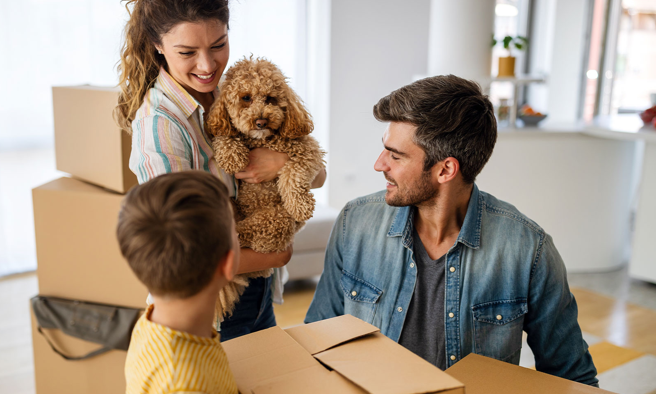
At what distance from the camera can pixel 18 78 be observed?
3.75 metres

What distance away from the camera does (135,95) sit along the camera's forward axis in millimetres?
1434

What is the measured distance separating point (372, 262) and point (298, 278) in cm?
210

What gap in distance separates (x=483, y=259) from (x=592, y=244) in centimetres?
292

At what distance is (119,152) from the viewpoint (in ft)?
6.34

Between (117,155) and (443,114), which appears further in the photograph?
(117,155)

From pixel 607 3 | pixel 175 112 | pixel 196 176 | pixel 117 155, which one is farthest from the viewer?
pixel 607 3

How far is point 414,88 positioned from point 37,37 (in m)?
3.20

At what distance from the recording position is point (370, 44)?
5.06 metres

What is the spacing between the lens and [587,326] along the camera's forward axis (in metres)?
3.24

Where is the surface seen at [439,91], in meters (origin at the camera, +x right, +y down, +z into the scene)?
(0.27, -0.25, 1.43)

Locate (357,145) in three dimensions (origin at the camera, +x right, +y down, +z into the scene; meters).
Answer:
(0.26, -0.45, 5.23)

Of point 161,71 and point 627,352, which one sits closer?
point 161,71

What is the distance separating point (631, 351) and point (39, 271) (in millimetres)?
2771

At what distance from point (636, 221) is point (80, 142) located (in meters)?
3.35

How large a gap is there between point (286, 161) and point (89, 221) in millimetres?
949

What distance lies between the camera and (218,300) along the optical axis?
56.0 inches

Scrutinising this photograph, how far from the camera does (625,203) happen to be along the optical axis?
13.3 ft

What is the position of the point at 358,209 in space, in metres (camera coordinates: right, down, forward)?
(0.09, 0.04, 1.63)

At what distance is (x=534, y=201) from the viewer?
3.93 meters

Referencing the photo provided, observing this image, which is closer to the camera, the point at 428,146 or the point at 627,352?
the point at 428,146

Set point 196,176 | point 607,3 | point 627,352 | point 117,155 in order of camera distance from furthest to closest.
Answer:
point 607,3 → point 627,352 → point 117,155 → point 196,176

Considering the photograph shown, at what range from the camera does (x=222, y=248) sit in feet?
2.93
